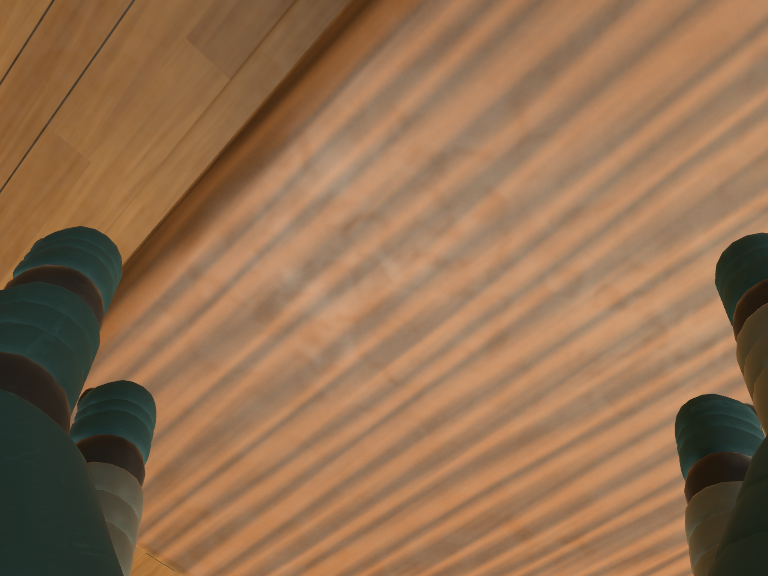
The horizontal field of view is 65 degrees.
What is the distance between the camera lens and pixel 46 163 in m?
1.524

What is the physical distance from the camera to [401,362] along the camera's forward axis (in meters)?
0.517

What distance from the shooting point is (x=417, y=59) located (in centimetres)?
40.6

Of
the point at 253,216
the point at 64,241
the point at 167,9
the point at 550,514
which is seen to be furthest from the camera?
the point at 167,9

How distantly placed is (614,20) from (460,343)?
0.262 meters

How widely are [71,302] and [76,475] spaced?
0.129ft

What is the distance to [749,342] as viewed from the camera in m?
0.089

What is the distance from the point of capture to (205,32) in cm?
136.3

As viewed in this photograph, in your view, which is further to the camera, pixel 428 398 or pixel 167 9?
pixel 167 9

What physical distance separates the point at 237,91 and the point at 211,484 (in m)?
1.067

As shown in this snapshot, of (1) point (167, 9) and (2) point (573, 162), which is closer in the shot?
(2) point (573, 162)

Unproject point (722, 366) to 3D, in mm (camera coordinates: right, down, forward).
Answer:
(281, 65, 502)

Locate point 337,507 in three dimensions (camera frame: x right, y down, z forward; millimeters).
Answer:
(-46, 218, 599)

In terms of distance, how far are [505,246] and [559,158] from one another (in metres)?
0.076

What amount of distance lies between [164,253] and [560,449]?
386 mm

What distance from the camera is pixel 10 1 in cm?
135.6

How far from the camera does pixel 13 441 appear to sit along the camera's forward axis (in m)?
0.061

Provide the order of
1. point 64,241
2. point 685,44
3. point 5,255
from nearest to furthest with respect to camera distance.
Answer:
point 64,241 → point 685,44 → point 5,255

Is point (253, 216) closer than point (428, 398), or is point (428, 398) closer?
point (253, 216)

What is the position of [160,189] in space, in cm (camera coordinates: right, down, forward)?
(-56.9, -25.1, 153.9)

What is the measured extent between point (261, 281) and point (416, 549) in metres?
0.331

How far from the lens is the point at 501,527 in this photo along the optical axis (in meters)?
0.600

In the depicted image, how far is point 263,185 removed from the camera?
45.2 centimetres
